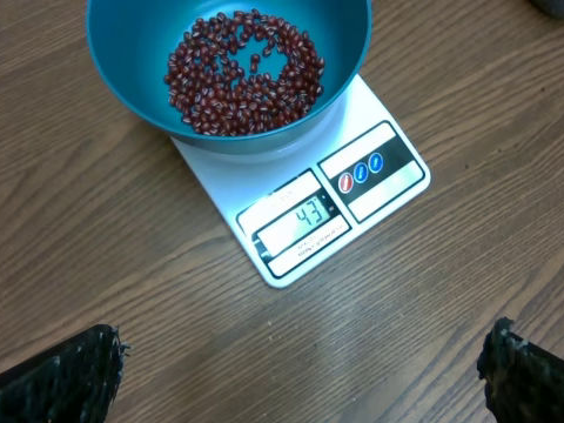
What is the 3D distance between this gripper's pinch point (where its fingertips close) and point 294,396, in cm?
19.9

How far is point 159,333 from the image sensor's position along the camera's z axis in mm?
281

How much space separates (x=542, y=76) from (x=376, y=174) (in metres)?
0.191

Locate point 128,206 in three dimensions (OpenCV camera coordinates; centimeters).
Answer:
(-11.9, -0.4, 30.5)

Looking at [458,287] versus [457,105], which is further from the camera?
[457,105]

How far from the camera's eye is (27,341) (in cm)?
28.3

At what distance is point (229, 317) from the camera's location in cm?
28.3

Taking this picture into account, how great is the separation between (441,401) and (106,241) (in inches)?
10.80

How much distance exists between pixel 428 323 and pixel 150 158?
0.827 feet

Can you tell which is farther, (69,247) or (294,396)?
(69,247)

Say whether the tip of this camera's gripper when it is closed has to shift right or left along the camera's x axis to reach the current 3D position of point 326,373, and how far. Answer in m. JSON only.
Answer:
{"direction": "right", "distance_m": 0.026}

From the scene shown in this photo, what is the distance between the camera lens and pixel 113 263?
0.967 feet

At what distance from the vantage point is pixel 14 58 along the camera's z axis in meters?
0.342

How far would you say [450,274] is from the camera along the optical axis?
28.6cm

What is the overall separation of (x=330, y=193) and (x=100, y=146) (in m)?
0.191

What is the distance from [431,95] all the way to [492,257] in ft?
0.479

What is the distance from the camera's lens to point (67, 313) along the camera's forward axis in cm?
28.7

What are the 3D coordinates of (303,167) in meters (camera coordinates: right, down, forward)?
(0.017, -0.033, 0.286)

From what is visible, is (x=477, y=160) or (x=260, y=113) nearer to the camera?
(x=260, y=113)

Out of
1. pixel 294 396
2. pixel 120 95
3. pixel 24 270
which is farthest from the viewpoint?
pixel 24 270

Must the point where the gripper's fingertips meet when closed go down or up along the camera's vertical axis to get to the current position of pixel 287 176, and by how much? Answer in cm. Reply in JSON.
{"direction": "up", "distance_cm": 6.0}

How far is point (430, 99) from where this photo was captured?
323 millimetres

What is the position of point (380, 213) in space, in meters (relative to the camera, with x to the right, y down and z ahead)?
(0.074, 0.001, 0.284)

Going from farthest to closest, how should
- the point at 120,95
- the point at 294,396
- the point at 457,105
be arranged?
the point at 457,105 → the point at 294,396 → the point at 120,95

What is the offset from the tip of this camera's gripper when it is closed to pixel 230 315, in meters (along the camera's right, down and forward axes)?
(-0.043, 0.042, 0.188)

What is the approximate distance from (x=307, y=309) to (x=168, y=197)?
0.138 m

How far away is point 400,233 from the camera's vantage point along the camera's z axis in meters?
0.294
